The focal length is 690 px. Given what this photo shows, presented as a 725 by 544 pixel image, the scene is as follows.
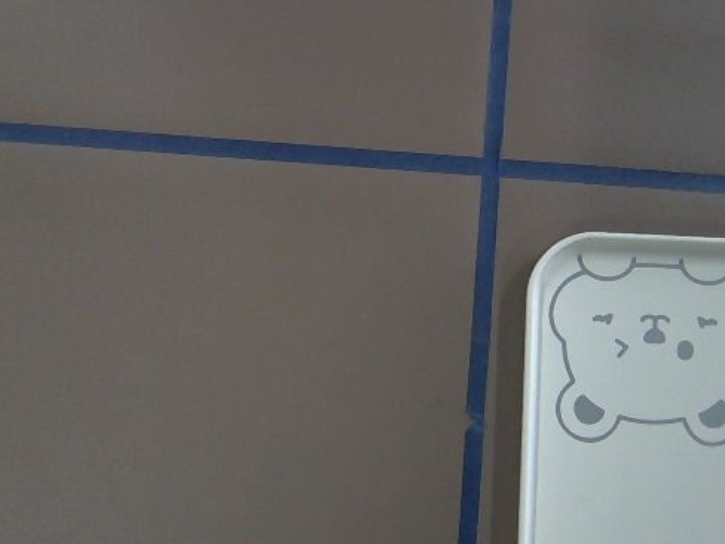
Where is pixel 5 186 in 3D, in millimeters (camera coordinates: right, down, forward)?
(-188, -45, 362)

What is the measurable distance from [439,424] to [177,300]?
153mm

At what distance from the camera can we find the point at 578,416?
366 mm

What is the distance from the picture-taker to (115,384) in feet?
1.187

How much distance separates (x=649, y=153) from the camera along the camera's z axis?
372mm

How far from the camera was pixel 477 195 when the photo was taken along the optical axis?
36.9 centimetres

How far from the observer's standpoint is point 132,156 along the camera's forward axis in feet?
1.195

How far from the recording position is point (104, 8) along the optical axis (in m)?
0.365

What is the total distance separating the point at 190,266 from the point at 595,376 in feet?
0.726

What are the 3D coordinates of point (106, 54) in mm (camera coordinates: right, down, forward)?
(-136, -115, 365)

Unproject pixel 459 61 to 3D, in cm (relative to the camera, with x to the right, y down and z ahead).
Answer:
(5.2, -11.3, 37.0)

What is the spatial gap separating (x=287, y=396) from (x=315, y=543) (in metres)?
0.078

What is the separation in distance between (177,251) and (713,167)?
0.953ft

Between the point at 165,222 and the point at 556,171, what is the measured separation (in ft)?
0.687

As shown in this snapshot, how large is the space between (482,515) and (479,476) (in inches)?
0.80

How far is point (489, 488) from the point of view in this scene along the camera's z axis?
1.200 feet

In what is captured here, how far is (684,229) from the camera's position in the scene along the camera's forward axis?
37.1 centimetres

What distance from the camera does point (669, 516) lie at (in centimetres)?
36.6
